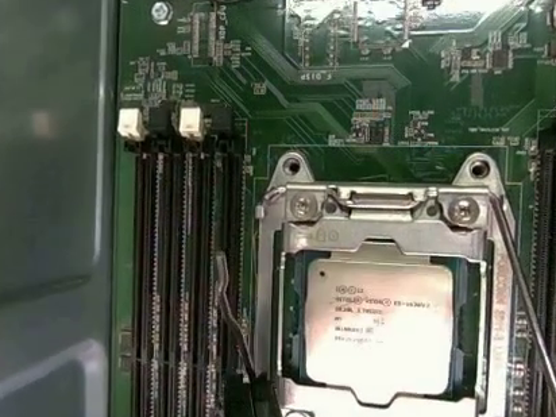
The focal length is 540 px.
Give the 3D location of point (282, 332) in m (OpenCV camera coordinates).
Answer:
(0.001, 0.040, 0.173)

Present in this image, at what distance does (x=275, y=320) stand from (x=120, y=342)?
5.7cm

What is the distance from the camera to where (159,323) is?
180 millimetres

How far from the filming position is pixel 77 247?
0.547 ft

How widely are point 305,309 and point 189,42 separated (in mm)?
97

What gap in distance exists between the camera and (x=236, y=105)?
178mm

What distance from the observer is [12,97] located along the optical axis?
132 mm

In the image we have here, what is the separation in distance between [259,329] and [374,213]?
5.3cm

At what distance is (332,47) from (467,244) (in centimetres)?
7.3

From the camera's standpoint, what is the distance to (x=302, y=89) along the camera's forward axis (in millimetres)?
174

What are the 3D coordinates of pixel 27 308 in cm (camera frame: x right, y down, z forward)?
(-6.9, 2.8, 14.0)

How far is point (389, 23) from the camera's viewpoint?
0.559 ft

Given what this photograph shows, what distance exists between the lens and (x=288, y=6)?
175 mm

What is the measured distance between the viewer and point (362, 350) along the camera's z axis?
0.165 m

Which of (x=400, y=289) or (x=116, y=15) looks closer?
(x=400, y=289)

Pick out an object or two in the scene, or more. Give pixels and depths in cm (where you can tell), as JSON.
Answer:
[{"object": "green circuit board", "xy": [371, 43], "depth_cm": 17.1}, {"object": "thin wire lever", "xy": [232, 320]}, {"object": "cpu cover", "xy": [382, 213], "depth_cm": 16.4}]
